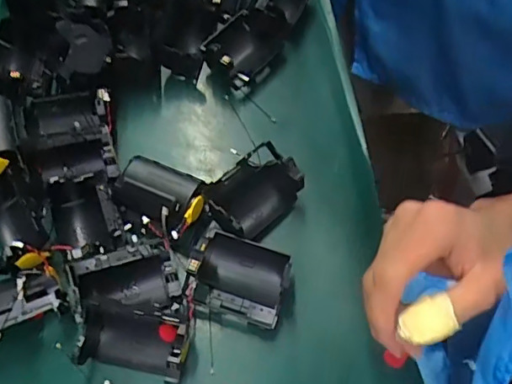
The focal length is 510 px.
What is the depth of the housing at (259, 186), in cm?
40.4
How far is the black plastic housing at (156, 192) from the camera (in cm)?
39.8
